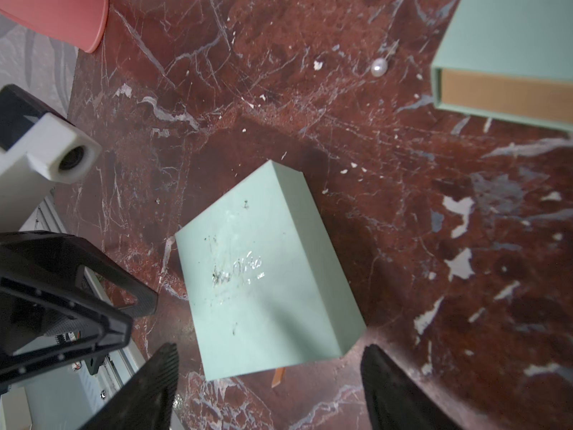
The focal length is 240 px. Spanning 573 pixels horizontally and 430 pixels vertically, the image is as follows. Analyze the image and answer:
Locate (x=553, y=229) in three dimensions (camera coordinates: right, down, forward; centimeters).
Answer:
(9.9, 0.5, 9.9)

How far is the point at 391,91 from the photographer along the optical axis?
129 millimetres

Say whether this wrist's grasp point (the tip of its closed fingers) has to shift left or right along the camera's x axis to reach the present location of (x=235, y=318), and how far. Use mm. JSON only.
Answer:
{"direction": "left", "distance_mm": 21}

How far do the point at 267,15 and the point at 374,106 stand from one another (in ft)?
0.356

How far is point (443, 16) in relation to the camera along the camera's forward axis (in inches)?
4.71

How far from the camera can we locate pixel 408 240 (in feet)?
0.402

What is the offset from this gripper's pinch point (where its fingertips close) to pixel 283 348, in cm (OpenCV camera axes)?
(0.6, 0.8, 2.0)

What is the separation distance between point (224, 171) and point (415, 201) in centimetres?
13.4

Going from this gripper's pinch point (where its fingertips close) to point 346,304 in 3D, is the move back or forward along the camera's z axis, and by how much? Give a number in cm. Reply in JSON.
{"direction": "forward", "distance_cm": 2.9}

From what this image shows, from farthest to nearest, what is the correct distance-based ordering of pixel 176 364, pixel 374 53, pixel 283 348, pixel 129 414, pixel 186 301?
pixel 186 301
pixel 374 53
pixel 283 348
pixel 176 364
pixel 129 414

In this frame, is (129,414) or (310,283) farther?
(310,283)

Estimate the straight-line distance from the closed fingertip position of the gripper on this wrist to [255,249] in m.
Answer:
0.048

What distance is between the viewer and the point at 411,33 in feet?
0.413

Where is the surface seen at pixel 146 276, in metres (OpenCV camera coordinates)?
(-0.150, 0.061, 0.245)

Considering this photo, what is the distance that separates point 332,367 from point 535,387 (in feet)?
0.268

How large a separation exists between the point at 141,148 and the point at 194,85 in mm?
100

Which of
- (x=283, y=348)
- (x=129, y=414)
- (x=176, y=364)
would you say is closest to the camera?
(x=129, y=414)

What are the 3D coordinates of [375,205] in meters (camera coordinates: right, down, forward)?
(0.046, -0.004, 0.131)

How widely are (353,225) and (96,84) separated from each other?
42.4 cm

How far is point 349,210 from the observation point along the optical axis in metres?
0.138

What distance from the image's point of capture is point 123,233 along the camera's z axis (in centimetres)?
27.6

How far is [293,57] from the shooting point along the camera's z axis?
161mm

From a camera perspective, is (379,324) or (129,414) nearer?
(129,414)

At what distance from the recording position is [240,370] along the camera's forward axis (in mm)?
127

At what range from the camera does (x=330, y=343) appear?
4.06 inches

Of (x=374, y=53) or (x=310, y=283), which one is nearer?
(x=310, y=283)

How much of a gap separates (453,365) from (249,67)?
0.205 meters
